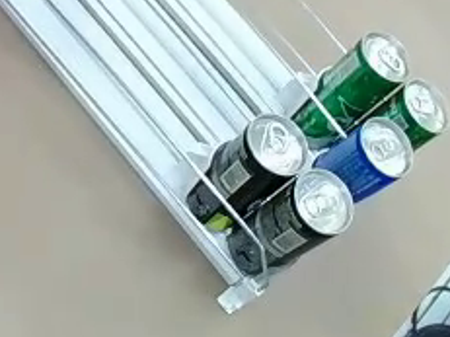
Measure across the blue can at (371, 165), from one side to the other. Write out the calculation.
Physical size ≈ 4.8 cm
Edge pixels: (349, 135), (387, 185)
Size in the image = √((387 − 349)² + (185 − 135)²) = 63 px
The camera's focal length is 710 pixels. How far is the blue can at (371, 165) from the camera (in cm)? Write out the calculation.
Distance from the camera = focal length × physical size / size in the image = 710 × 4.8 / 63 = 54.1 cm
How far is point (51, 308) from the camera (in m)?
0.538
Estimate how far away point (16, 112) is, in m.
0.583
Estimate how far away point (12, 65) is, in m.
0.596
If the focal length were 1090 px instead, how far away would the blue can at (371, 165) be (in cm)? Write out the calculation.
Distance from the camera = focal length × physical size / size in the image = 1090 × 4.8 / 63 = 83.0 cm
